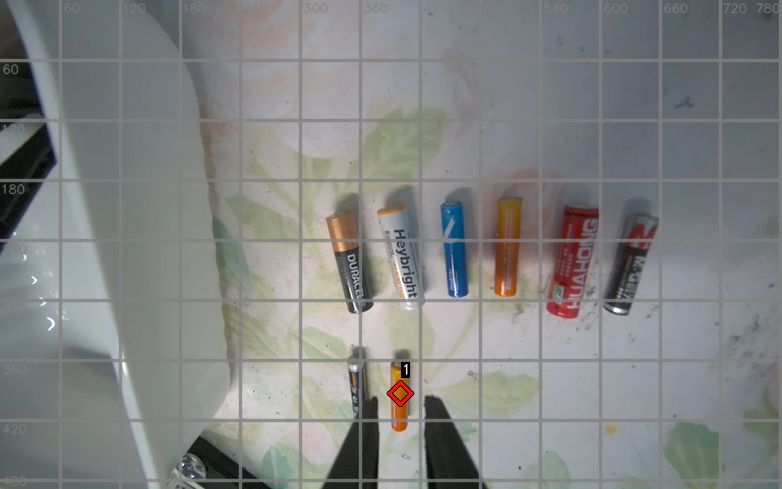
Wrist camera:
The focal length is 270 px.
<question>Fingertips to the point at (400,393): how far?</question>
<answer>The point at (400,393) sits 7.0 cm from the gripper's fingertips.</answer>
